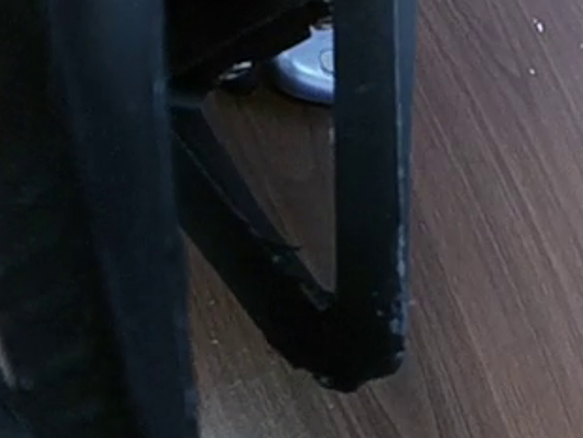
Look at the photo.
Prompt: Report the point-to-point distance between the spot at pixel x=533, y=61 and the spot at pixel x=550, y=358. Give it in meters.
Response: About 0.228m.

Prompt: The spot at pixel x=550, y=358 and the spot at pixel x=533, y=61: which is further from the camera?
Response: The spot at pixel x=533, y=61 is deeper.

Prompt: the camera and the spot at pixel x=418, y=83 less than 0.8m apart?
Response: yes

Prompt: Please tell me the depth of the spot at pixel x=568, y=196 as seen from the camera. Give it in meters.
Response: Its depth is about 0.412m.

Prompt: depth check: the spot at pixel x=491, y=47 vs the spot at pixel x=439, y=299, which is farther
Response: The spot at pixel x=491, y=47 is the farther one.

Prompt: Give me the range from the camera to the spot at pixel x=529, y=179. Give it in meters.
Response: Depth: 0.402m.

